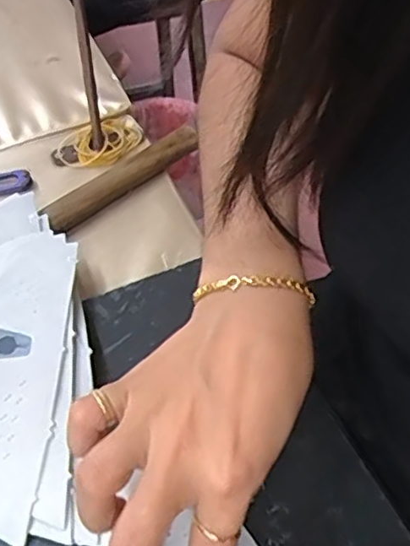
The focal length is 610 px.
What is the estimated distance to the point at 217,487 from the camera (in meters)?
0.256

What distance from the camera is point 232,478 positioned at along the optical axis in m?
0.256

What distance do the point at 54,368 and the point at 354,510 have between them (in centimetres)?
16.9

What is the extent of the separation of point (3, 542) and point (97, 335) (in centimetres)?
12.1

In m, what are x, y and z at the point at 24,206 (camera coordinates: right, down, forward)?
(-0.131, -0.049, 0.429)

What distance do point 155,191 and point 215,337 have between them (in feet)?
0.744

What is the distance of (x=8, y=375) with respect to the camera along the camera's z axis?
0.329 m

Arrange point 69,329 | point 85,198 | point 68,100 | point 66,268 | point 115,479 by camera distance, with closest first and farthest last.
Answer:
point 115,479 → point 69,329 → point 66,268 → point 85,198 → point 68,100

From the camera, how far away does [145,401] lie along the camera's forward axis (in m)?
0.277

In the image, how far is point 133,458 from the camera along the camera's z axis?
0.262 metres

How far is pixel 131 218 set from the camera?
18.45 inches

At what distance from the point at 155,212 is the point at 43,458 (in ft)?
0.705

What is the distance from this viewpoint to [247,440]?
0.857ft

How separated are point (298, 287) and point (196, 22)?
1025mm

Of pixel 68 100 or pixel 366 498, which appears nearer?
pixel 366 498

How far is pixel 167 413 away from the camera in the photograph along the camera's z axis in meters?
0.270

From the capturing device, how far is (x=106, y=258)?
0.442 meters

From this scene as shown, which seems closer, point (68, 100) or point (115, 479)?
point (115, 479)

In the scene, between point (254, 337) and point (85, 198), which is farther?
point (85, 198)

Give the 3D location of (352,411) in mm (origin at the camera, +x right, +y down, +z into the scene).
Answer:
(87, 81, 384)

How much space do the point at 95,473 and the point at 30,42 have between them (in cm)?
49.3

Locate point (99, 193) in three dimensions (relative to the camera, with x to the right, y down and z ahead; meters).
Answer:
(-0.081, -0.061, 0.457)

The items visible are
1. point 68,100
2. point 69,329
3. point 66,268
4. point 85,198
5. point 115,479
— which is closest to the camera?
point 115,479
